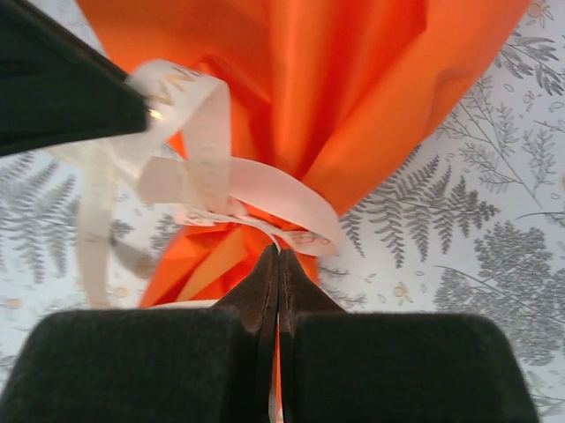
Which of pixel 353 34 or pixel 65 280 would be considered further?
pixel 65 280

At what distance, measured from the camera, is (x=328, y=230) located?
0.208 metres

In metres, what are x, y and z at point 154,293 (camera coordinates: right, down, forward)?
(-0.079, 0.051, 0.211)

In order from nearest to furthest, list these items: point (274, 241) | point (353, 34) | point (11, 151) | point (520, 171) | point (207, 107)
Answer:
point (11, 151) → point (207, 107) → point (353, 34) → point (274, 241) → point (520, 171)

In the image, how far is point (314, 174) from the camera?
206 mm

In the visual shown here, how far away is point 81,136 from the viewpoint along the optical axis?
0.383 feet

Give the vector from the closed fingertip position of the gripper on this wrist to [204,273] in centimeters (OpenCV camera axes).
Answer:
(-4.7, 2.0, 6.2)

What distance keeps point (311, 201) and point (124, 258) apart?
0.542 feet

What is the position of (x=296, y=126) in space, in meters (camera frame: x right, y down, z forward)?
(0.007, -0.048, 0.199)

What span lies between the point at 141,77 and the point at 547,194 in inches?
11.64

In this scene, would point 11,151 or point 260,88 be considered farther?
point 260,88

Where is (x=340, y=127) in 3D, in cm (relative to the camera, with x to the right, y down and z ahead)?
(3.2, -4.8, 19.9)

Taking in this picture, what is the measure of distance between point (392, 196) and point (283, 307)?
207 millimetres

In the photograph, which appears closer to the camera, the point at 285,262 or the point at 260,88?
the point at 285,262

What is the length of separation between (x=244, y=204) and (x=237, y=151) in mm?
35

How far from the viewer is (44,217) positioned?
0.906ft

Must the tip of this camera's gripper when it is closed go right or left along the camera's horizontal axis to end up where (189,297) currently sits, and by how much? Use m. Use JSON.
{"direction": "left", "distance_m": 0.055}

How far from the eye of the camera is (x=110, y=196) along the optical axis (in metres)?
0.274

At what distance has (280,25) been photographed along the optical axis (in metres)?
0.177

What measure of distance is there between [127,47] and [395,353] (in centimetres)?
23.5

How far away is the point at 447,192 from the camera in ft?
0.882

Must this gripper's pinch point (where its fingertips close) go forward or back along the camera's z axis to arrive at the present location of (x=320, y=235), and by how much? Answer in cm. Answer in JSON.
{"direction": "forward", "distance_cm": 6.0}

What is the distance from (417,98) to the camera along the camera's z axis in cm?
18.6

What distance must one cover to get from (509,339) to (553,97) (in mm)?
192

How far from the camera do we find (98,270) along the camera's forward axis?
0.275 metres

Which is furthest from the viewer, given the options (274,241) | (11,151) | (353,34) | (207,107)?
(274,241)

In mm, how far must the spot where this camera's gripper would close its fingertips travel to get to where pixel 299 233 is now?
70
